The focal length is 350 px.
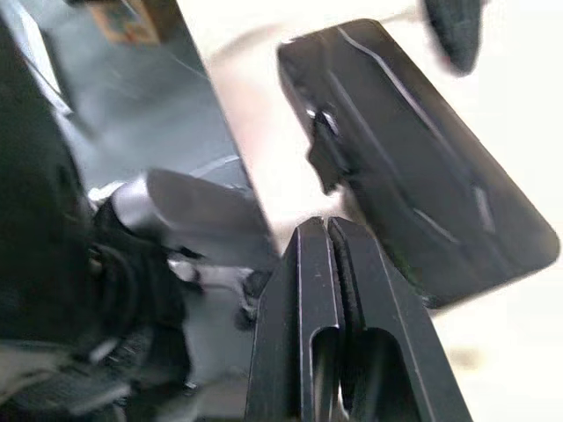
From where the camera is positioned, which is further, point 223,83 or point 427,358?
point 223,83

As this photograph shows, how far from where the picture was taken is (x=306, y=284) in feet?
0.217

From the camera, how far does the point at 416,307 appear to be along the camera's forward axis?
0.063m

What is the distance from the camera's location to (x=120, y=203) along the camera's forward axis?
364mm

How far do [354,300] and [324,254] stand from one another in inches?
0.49

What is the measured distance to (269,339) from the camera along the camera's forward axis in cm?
5.9

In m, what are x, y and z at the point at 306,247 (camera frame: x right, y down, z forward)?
(0.006, 0.008, 0.075)

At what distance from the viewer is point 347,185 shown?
0.162m

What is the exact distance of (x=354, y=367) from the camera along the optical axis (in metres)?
0.063

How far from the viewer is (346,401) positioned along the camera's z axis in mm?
66

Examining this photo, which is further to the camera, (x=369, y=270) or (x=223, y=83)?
(x=223, y=83)

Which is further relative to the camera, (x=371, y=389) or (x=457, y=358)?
(x=457, y=358)

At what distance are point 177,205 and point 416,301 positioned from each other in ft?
1.187

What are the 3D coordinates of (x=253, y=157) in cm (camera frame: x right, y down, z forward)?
(-1.5, -3.4, 22.4)

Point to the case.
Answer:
[413, 176]

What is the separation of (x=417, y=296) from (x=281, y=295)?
26mm

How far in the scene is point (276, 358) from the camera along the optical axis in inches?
2.22
